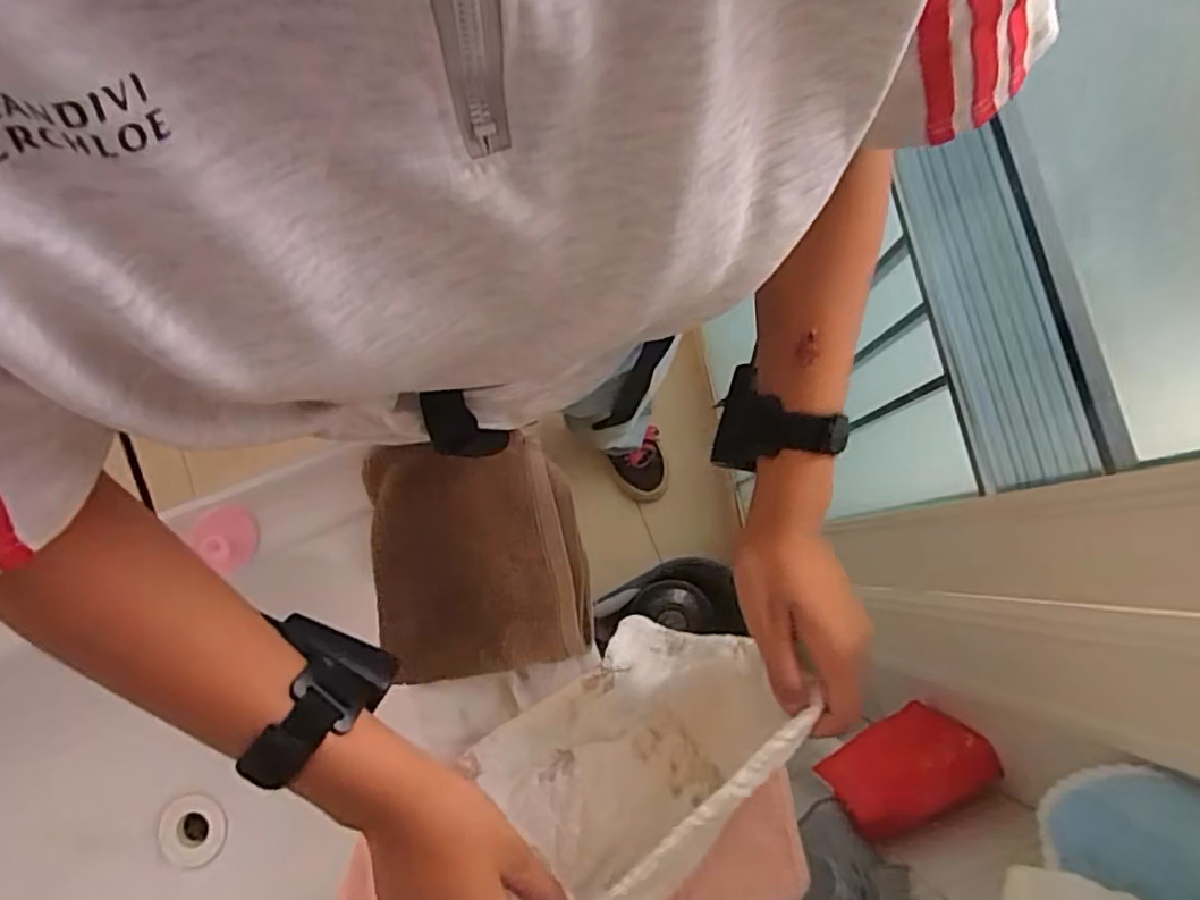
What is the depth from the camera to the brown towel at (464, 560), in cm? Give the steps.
Edges: (427, 445), (451, 679)
Physical size across the view ~ 17.5 cm
Size in pixels = sqrt((451 - 427)**2 + (679 - 445)**2) = 235 px
Focal length ~ 700 px
Distance = focal length * physical size / size in pixels = 700 * 17.5 / 235 = 52.1 cm
